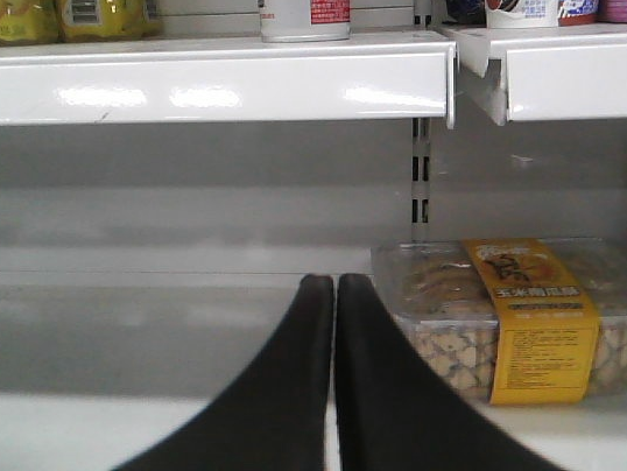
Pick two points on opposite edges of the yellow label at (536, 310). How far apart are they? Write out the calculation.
Physical size ≈ 14.8 cm
Edge pixels: (524, 240), (552, 402)
Size in the image = sqrt((552 - 524)^2 + (402 - 240)^2) = 164 px
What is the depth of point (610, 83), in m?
0.23
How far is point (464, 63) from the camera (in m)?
0.29
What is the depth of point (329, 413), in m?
0.10
